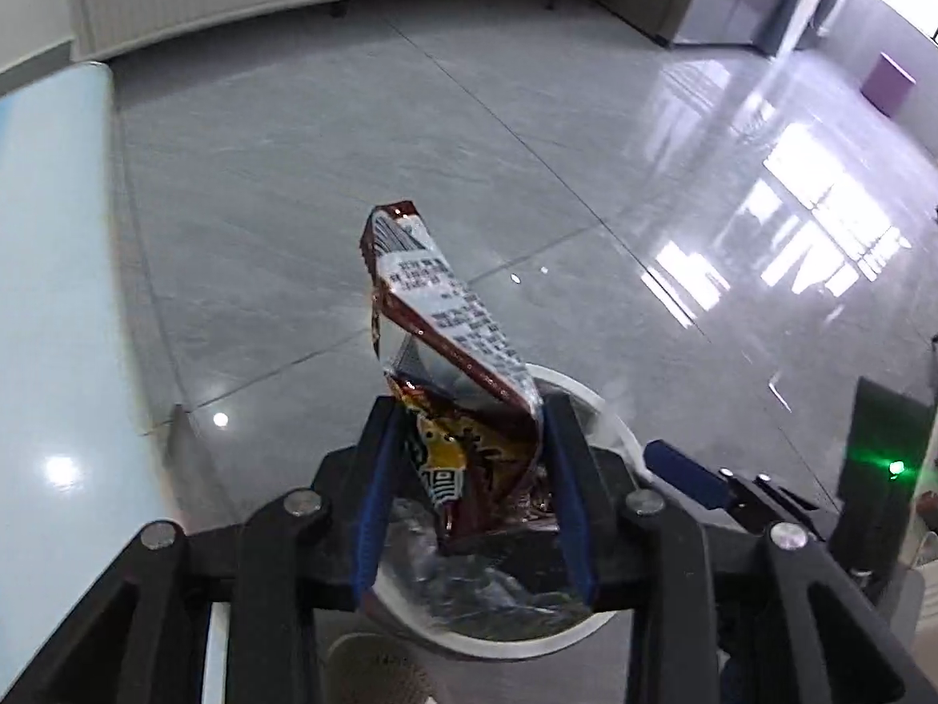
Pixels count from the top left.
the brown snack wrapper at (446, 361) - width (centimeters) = 2.9
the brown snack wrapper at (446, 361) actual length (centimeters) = 9.1
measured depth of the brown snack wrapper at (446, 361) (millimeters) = 106
